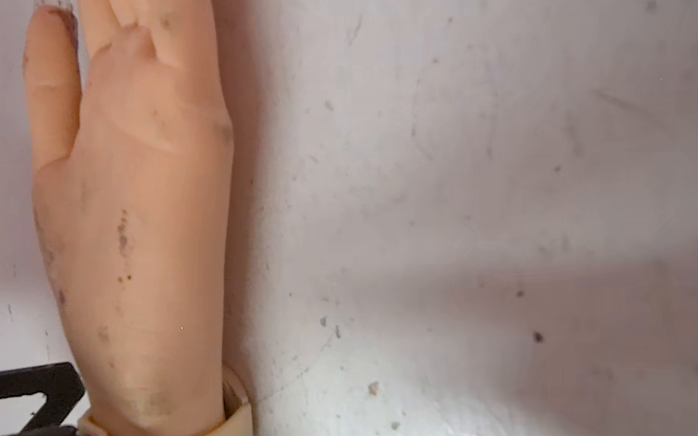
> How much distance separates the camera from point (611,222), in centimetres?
approximately 10.0 cm
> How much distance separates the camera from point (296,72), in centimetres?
approximately 13.2 cm
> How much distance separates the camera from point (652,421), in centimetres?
approximately 10.1 cm
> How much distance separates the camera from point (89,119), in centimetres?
approximately 13.5 cm
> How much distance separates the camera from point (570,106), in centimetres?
approximately 10.2 cm
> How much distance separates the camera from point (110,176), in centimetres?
approximately 12.8 cm
